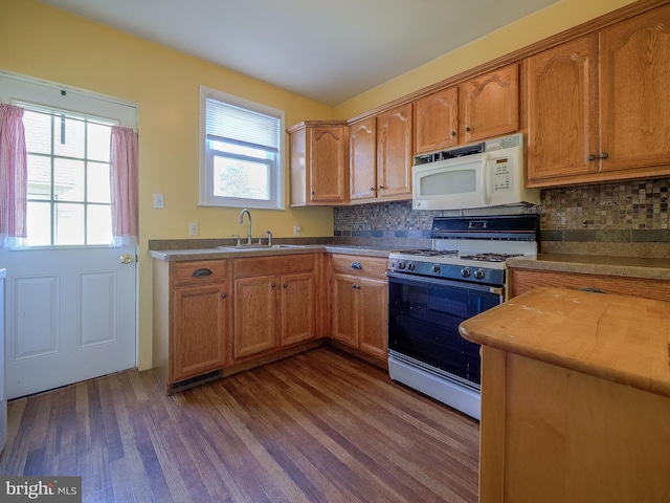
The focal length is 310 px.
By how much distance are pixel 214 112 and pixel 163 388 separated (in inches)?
91.0

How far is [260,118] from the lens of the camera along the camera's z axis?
3.14 metres

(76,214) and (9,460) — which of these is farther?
(76,214)

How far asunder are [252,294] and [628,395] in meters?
2.24

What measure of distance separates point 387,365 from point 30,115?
3017 mm

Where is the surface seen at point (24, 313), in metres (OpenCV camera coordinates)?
(-2.03, 0.41, 2.03)

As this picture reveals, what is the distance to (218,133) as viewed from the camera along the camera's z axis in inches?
112

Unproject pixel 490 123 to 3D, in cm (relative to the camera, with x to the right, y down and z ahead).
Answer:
(106, -87, 211)

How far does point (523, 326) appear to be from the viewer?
72 cm

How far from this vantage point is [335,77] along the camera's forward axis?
3.04m

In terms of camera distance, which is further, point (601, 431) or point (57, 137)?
point (57, 137)

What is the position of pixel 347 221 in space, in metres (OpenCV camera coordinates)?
(0.14, -0.35, 3.59)

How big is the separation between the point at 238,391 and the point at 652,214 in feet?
9.12

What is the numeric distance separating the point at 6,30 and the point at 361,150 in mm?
2552

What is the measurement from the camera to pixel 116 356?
7.84 ft

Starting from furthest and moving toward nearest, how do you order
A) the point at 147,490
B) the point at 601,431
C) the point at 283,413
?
the point at 283,413 > the point at 147,490 > the point at 601,431

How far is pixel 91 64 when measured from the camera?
221 centimetres

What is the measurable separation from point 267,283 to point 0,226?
168cm

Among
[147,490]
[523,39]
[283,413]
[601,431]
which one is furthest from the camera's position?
[523,39]

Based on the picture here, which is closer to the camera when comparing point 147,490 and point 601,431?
point 601,431

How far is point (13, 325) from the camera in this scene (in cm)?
199

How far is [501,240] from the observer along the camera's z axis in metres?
2.24

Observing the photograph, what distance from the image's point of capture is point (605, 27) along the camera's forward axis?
1656 millimetres
